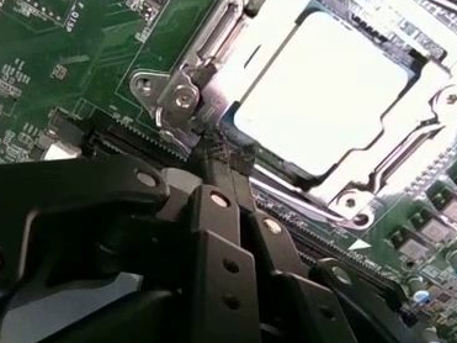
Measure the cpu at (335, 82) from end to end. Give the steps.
Physical size ~ 4.3 cm
Opposite edges: (280, 156), (367, 41)
Apparent size = sqrt((367 - 280)**2 + (156 - 41)**2) = 144 px
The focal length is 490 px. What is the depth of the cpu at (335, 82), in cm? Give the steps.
Depth = focal length * physical size / apparent size = 490 * 4.3 / 144 = 14.6 cm
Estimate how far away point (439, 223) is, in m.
0.174
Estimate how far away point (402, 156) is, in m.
0.163
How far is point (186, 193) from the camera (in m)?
0.128
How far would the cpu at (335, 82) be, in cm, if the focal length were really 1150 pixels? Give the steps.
Depth = focal length * physical size / apparent size = 1150 * 4.3 / 144 = 34.3 cm
